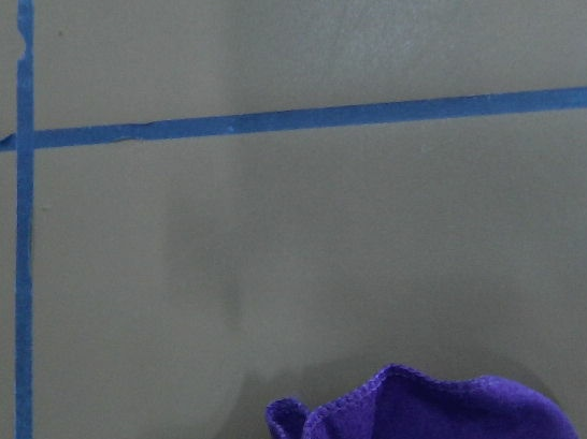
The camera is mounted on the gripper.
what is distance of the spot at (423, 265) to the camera 9.0 inches
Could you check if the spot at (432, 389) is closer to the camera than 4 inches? no
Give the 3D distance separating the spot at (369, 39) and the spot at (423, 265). 4.4 inches
